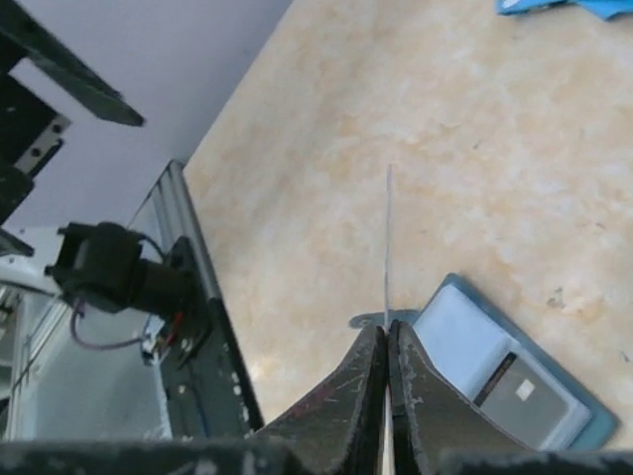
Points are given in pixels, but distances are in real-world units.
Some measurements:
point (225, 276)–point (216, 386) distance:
13.6 cm
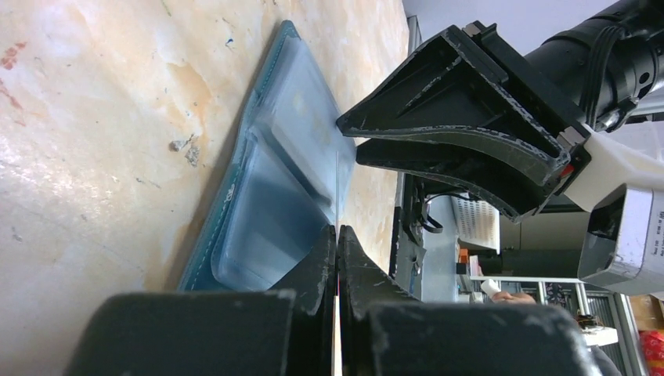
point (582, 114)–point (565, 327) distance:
17.0 cm
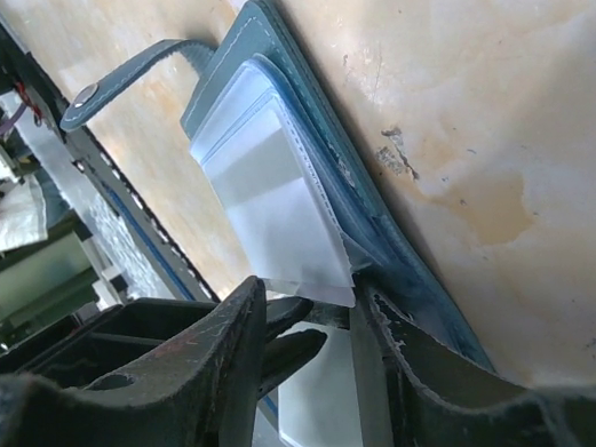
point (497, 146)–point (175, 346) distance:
6.8 cm
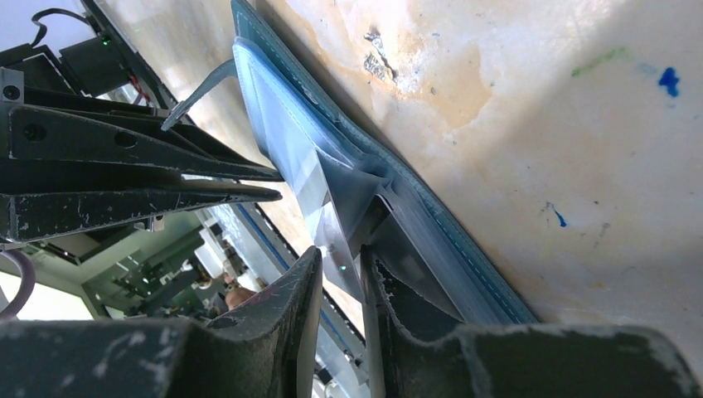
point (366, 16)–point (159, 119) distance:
15.5 cm
